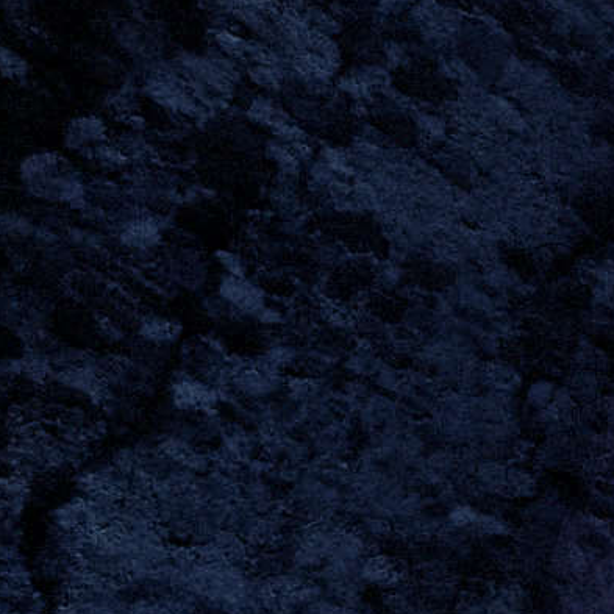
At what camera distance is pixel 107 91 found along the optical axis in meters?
1.82

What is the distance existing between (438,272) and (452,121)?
0.68m

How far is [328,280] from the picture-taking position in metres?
2.00

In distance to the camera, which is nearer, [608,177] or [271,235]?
[271,235]

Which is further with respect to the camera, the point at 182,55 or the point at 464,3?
the point at 464,3

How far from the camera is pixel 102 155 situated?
1.85 metres

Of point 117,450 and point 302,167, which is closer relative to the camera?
point 117,450

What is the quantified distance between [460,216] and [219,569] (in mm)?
1706

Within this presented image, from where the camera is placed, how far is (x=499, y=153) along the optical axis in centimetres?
222

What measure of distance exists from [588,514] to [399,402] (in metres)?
0.96

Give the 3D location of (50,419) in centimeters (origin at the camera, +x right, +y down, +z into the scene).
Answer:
(-85, 38, 175)

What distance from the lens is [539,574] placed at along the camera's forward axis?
6.80 ft

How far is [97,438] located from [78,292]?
505mm

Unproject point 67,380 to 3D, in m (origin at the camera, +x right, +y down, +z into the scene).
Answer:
(-0.81, 0.25, 1.77)

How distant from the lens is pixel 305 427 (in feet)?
6.34

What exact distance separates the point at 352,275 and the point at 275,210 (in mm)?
396

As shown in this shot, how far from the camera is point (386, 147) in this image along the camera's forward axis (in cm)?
209

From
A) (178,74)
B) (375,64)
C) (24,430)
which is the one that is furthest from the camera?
(375,64)

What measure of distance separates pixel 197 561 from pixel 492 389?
1359 mm

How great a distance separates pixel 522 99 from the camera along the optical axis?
2266 mm

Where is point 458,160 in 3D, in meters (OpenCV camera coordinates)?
(0.67, -0.64, 2.17)

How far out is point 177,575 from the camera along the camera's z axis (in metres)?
1.79

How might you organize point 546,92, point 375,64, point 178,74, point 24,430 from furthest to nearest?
point 546,92 > point 375,64 > point 178,74 > point 24,430
